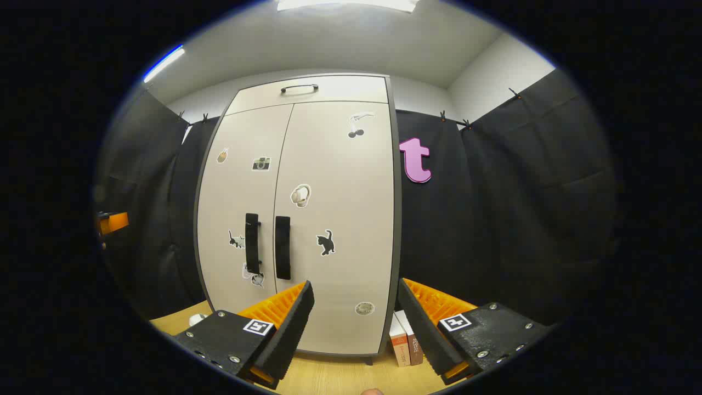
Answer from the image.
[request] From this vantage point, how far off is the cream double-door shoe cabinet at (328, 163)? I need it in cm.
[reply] 38.0
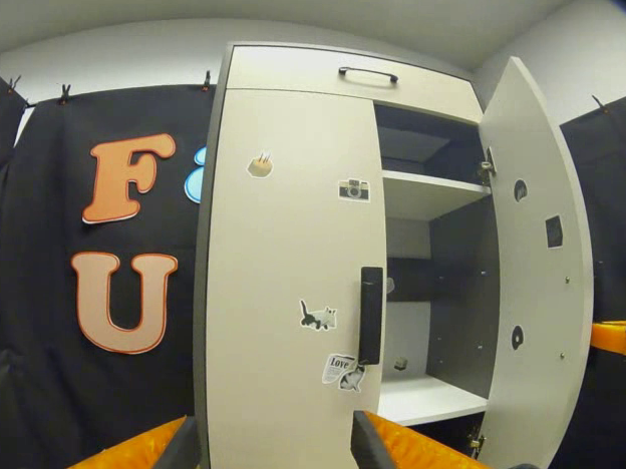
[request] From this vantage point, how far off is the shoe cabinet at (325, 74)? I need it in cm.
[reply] 54.6
